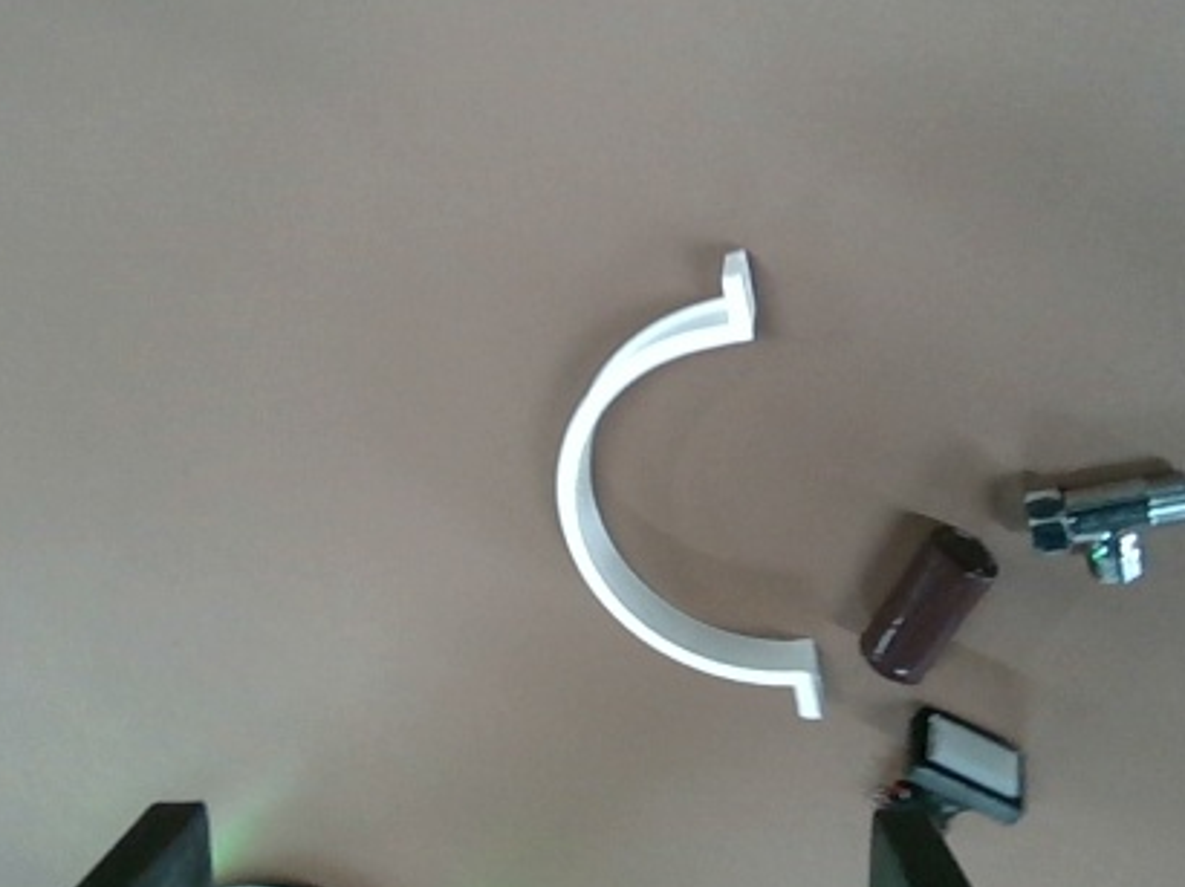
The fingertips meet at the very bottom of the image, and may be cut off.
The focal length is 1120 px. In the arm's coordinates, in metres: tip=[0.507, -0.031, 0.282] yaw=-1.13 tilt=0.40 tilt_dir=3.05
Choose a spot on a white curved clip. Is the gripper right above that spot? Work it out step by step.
White curved clip: pixel (588, 530)
Where the gripper would land: (735, 307)
Offset right in the image: about -0.060 m
Offset up in the image: about -0.101 m
Image right, in the arm's axes = (cos(yaw), sin(yaw)) = (cos(-1.13), sin(-1.13)) = (0.427, -0.904)
Image up, in the arm's axes = (-sin(yaw), cos(yaw)) = (0.904, 0.427)
Move = offset right * image right + offset up * image up = -0.060 * (0.427, -0.904) + (-0.101) * (0.904, 0.427) = (-0.117, 0.011) m
Goal = tip + move = (0.507, -0.031) + (-0.117, 0.011) = (0.390, -0.020) m
Distance to move = sqrt((-0.117)^2 + 0.011^2) = 0.118 m
Lined up (within 0.02 m)? 0.118 >= 0.02, so no
